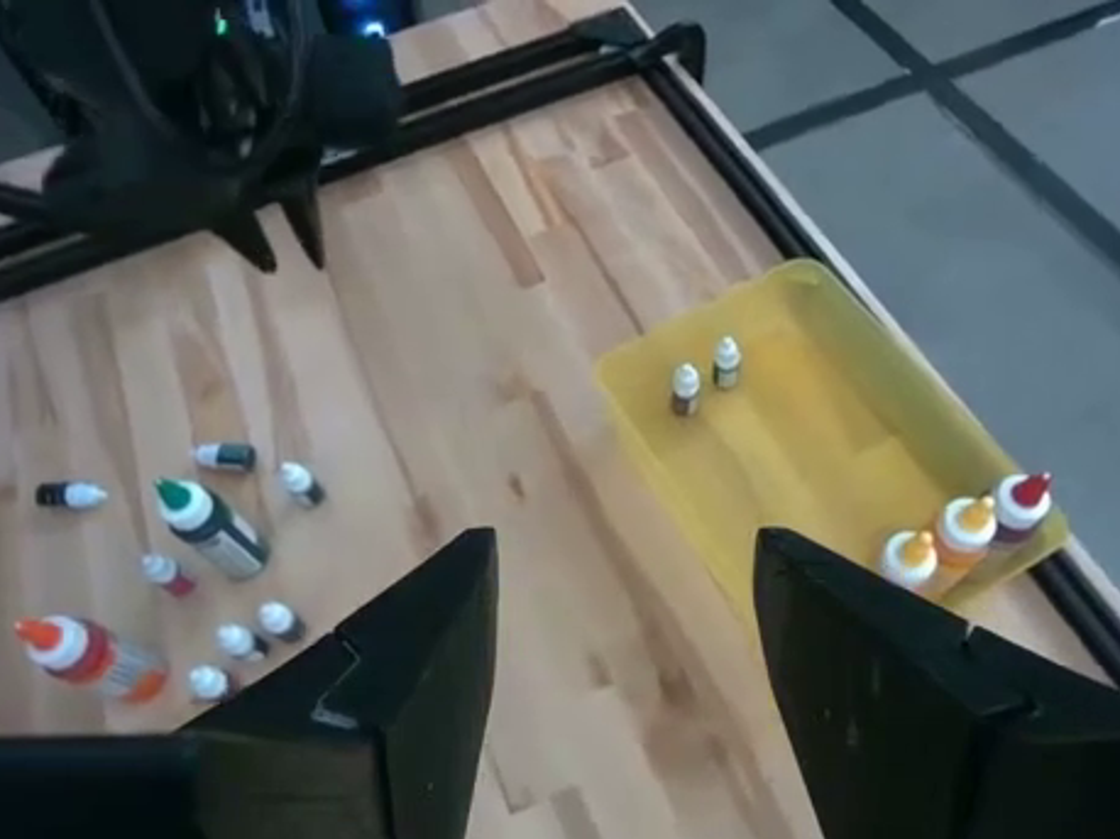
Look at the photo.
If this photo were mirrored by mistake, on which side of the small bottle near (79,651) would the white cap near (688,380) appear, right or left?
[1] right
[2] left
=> [2]
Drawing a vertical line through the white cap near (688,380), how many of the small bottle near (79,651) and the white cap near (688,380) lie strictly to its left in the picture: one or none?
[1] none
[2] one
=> [2]
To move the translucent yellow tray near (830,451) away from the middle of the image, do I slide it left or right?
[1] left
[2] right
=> [2]
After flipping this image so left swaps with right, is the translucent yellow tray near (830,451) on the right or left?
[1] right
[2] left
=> [2]
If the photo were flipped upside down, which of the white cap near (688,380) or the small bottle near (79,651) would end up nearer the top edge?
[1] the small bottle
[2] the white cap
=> [1]
